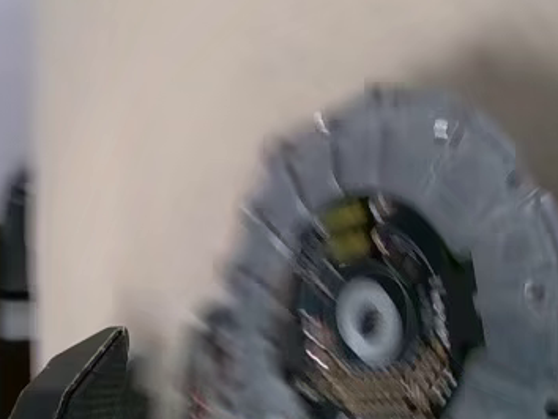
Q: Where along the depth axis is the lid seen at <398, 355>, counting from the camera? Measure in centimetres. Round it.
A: 10 cm.
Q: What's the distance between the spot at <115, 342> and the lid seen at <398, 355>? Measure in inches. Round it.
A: 2 in.
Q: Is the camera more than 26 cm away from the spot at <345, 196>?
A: No.
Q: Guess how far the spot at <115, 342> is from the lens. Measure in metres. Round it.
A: 0.10 m.
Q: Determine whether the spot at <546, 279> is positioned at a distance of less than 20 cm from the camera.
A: Yes.
